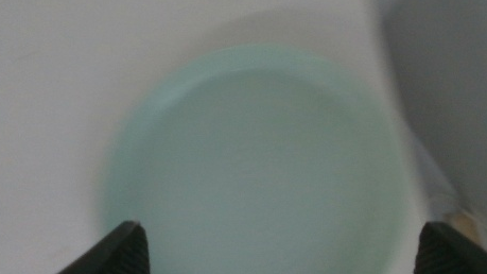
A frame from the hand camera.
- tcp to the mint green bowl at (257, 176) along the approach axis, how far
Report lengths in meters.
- Estimated 0.179 meters.
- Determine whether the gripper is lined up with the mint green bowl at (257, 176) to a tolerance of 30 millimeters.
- No
